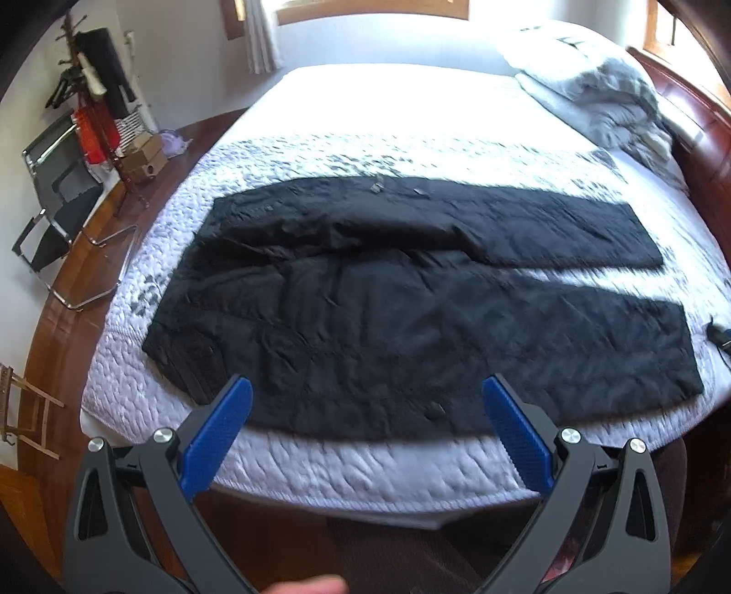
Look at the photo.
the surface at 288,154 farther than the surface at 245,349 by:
0.336 m
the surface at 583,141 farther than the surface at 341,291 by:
0.390 m
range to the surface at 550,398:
0.263 m
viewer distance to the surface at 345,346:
0.321 m
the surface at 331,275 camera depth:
0.351 m
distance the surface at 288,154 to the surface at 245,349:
0.555 m
